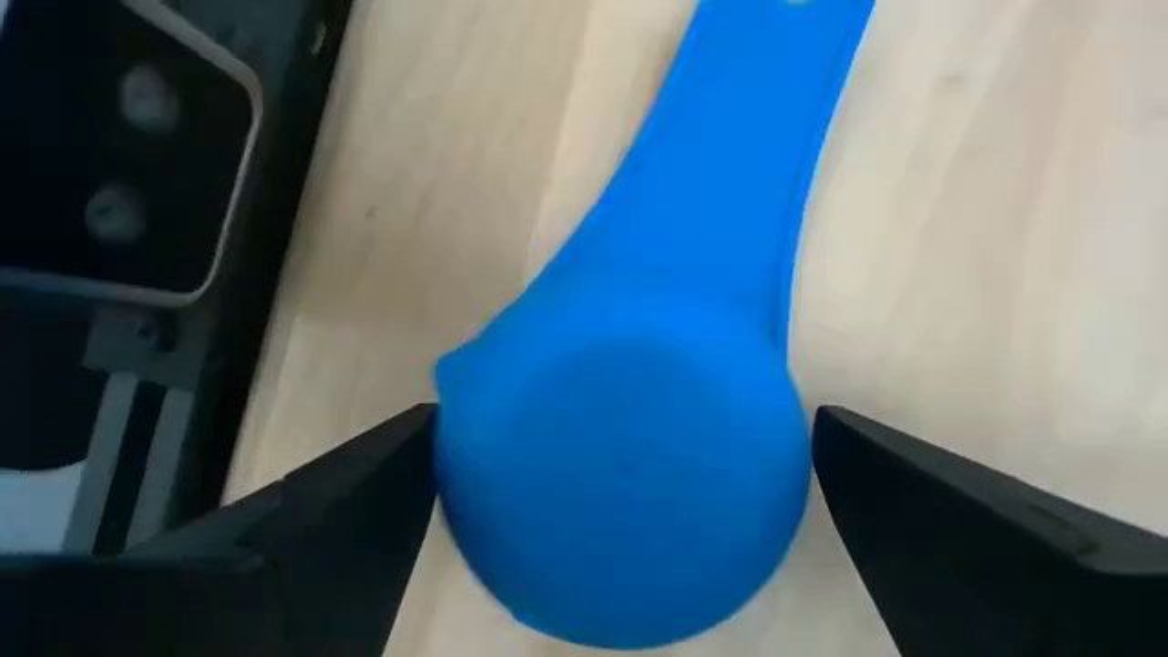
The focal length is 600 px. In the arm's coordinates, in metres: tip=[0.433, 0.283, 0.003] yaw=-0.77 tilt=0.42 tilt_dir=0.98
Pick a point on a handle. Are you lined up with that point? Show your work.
Handle: pixel (767, 110)
Where the gripper would land: (643, 429)
Offset right in the image ≈ 0.024 m
Offset up in the image ≈ 0.060 m
Image right, in the arm's axes = (cos(yaw), sin(yaw)) = (cos(-0.77), sin(-0.77)) = (0.718, -0.696)
Image up, in the arm's axes = (-sin(yaw), cos(yaw)) = (0.696, 0.718)
Move = offset right × image right + offset up × image up = 0.024 × (0.718, -0.696) + 0.060 × (0.696, 0.718) = (0.059, 0.026) m
Goal = tip + move = (0.433, 0.283) + (0.059, 0.026) = (0.492, 0.309) m
Length of the move = √(0.059² + 0.026²) = 0.064 m
Lined up (within 0.02 m)? 0.064 ≥ 0.02, so no
